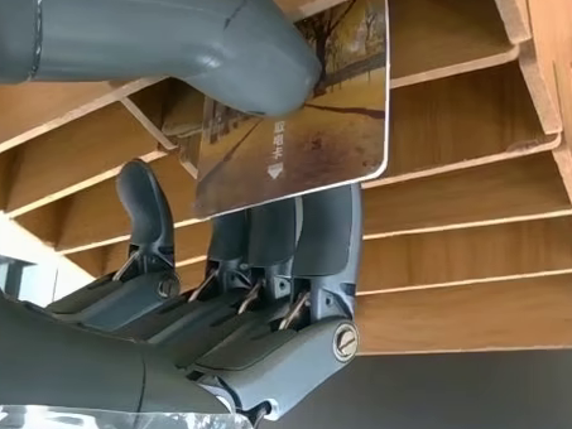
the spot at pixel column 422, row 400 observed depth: 27.1 cm
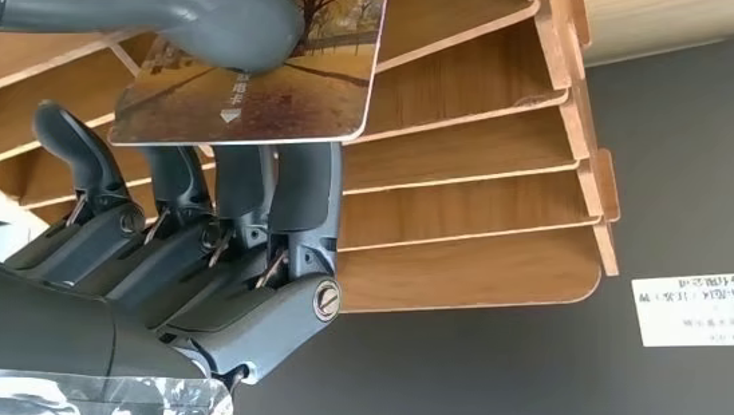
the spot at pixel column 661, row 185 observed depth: 28.3 cm
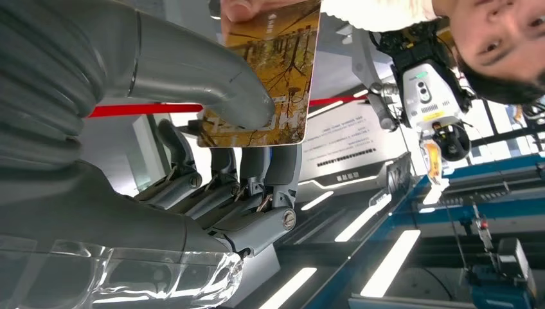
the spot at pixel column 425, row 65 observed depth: 155.9 cm
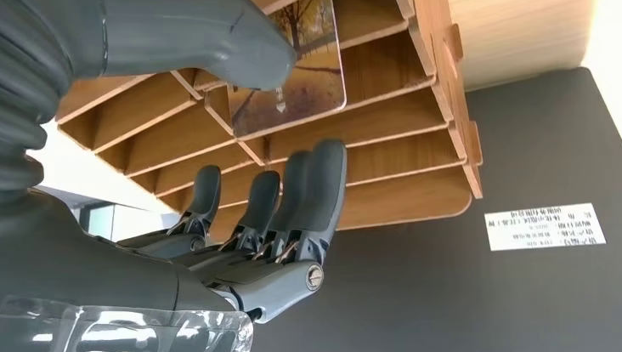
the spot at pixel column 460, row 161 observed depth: 18.1 cm
